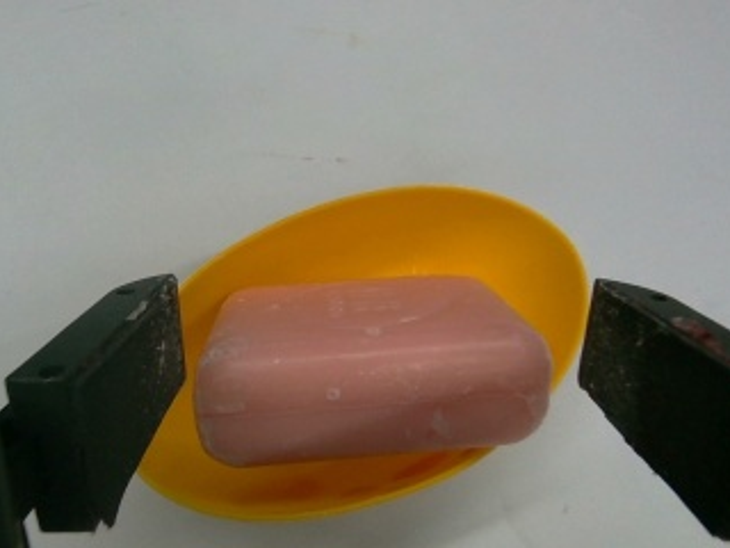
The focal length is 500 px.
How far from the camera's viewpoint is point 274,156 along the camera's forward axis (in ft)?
0.678

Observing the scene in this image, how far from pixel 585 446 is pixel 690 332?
0.382 ft

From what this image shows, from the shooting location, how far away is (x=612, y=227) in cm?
21.6

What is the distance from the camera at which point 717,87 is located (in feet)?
0.850

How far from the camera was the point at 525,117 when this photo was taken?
0.234 meters

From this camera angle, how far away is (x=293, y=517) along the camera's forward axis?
4.17 inches

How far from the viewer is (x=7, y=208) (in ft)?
0.596

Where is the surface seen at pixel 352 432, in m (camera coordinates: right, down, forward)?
(-0.003, 0.033, 0.102)

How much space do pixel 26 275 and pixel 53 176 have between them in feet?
0.139

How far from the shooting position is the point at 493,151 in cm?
22.3

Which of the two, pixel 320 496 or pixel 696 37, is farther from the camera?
pixel 696 37

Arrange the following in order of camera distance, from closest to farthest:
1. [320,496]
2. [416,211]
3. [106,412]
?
1. [106,412]
2. [320,496]
3. [416,211]

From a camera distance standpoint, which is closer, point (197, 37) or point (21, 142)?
point (21, 142)

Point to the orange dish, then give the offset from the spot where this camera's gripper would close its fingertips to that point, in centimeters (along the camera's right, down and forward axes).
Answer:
[487, 234], offset (3.4, -1.9, 3.6)

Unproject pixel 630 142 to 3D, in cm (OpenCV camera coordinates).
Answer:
(12.3, -6.1, 23.7)

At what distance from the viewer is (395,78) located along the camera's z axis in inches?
9.15

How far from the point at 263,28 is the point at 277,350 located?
19.1 cm

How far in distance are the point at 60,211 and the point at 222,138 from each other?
0.070m
